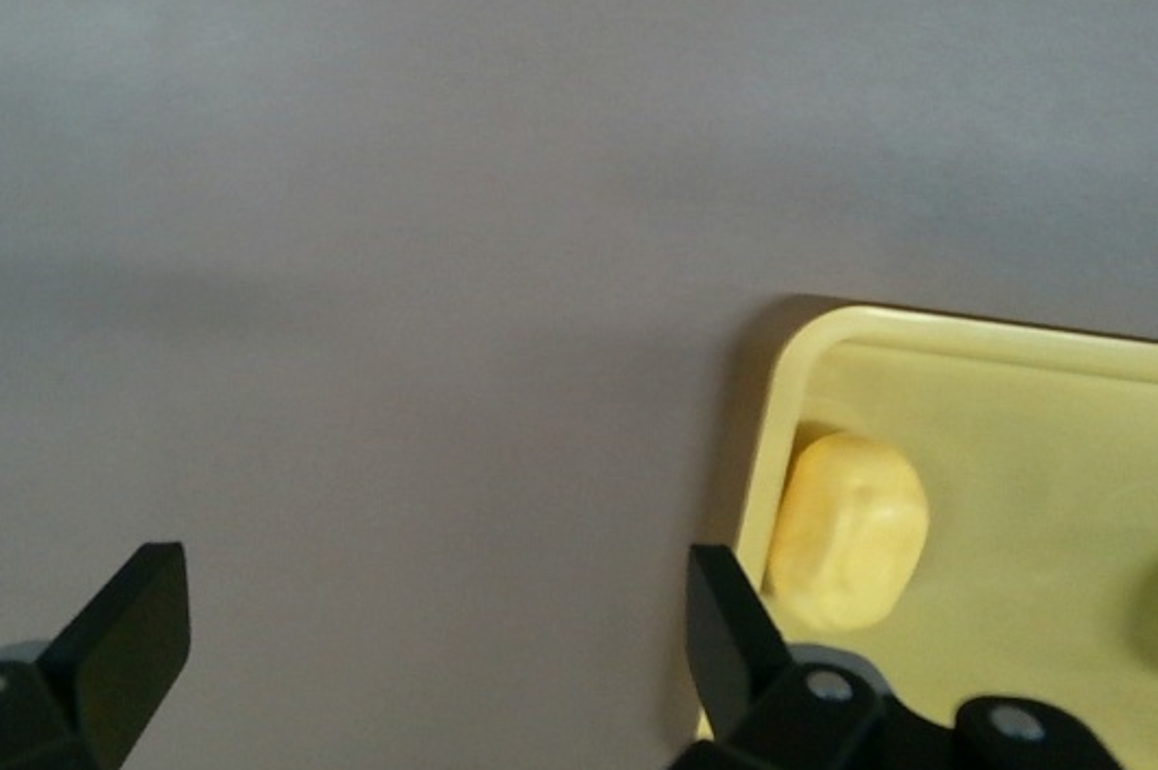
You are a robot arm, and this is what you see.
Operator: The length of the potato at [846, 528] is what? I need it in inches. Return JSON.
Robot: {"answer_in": 3.6}
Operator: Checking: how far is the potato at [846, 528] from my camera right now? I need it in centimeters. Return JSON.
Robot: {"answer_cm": 38.0}
